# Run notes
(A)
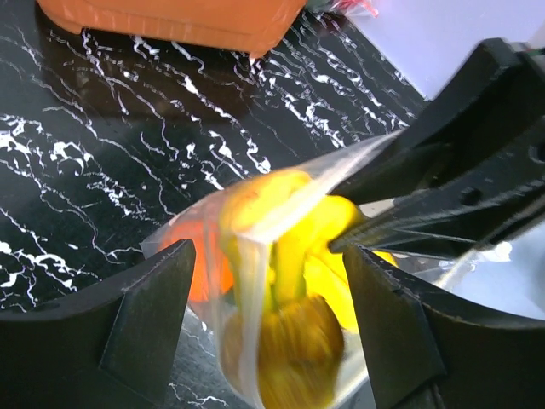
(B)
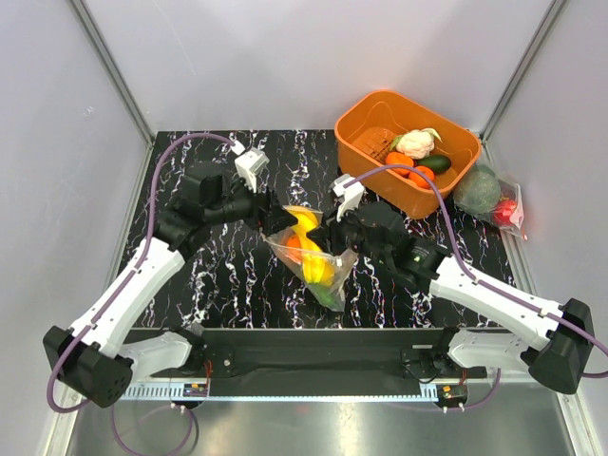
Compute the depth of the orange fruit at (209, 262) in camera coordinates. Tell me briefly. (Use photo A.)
Maybe 16.9 centimeters.
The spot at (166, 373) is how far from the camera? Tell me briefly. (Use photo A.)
Maybe 11.7 centimeters.
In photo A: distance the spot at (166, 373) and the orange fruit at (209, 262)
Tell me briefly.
approx 6.1 centimeters
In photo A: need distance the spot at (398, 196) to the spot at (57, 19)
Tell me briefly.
About 46.4 centimeters apart.
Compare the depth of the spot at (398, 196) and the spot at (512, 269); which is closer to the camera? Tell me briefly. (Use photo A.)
That's the spot at (398, 196).
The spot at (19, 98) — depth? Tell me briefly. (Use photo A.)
Estimated at 38.1 centimeters.
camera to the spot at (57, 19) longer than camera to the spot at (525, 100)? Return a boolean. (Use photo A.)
true
